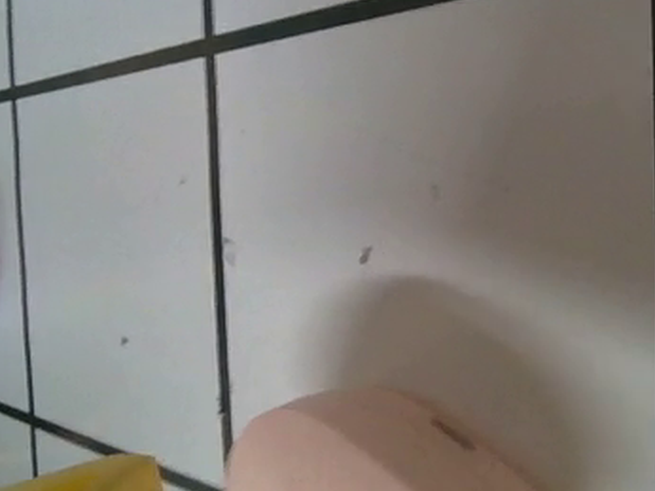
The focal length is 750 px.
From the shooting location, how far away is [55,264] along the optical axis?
0.731 feet

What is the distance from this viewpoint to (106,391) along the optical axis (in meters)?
0.208

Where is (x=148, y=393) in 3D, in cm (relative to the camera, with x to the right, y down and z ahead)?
(-4.4, 3.6, 19.2)

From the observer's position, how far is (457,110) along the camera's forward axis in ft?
0.387

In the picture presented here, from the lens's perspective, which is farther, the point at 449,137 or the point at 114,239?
the point at 114,239

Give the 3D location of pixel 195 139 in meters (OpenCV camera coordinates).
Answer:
(-0.029, -0.024, 0.169)

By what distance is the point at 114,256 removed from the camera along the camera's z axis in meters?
0.199

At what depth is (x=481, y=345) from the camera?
0.389ft

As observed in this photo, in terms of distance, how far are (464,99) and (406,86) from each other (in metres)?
0.013

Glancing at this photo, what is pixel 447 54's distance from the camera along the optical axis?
118 mm

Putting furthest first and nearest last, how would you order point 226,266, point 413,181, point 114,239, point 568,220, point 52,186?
1. point 52,186
2. point 114,239
3. point 226,266
4. point 413,181
5. point 568,220

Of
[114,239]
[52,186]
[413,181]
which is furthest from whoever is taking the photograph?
[52,186]

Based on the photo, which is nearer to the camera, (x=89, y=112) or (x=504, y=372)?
(x=504, y=372)

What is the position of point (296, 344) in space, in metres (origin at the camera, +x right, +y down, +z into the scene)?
(-0.006, 0.019, 0.151)

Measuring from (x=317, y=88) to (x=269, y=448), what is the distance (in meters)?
0.065

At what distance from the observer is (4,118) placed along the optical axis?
0.240 m

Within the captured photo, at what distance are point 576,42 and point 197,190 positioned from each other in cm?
9.5

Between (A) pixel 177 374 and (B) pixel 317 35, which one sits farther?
(A) pixel 177 374

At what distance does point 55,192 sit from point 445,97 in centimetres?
13.8

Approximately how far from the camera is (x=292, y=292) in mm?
150

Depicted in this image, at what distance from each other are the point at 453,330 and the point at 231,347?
0.061 m

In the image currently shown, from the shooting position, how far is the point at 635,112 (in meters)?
0.097

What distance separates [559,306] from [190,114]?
9.8 cm
